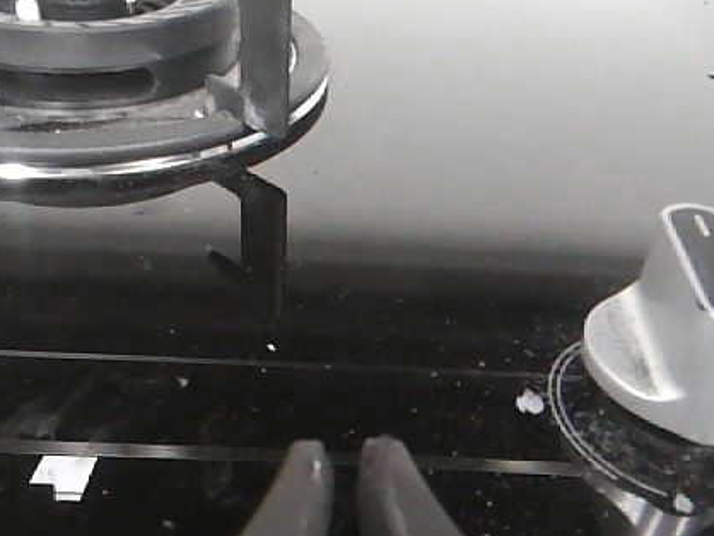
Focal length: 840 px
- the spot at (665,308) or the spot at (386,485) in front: the spot at (386,485)
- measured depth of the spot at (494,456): 170 millimeters
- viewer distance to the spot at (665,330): 168 millimeters
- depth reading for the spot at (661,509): 162 millimeters
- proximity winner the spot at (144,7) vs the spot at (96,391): the spot at (96,391)
